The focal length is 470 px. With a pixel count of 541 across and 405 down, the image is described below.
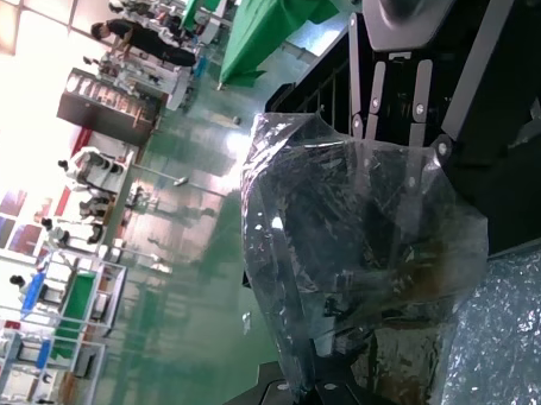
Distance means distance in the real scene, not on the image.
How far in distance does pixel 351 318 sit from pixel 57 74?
27.466ft

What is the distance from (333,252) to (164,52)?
19.994ft

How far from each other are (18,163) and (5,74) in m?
1.471

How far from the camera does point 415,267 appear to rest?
157 millimetres

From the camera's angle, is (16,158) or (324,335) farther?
(16,158)

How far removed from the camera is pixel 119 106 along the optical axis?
702.2cm

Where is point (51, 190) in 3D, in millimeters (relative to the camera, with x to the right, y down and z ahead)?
(-3325, -183, 7159)

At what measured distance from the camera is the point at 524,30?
0.139m

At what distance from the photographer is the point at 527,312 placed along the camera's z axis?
0.423 m

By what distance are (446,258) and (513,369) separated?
0.332 metres

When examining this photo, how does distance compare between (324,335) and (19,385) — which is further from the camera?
(19,385)

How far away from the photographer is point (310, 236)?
5.80 inches

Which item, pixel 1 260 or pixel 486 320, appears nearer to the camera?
pixel 486 320

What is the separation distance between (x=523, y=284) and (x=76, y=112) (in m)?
7.489

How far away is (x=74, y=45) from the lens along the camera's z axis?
729.4cm

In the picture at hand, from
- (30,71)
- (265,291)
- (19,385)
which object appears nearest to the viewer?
(265,291)

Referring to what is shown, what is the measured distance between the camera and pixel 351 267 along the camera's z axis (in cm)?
14.8

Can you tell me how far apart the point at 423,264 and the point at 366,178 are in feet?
0.117

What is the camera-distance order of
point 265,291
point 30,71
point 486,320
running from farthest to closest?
point 30,71, point 486,320, point 265,291

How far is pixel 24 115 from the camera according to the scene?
7287mm

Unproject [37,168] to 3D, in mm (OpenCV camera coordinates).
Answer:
(-3553, -528, 7167)

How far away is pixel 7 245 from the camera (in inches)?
266.16

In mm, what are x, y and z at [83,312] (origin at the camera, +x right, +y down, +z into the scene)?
(-2264, 1341, 5762)
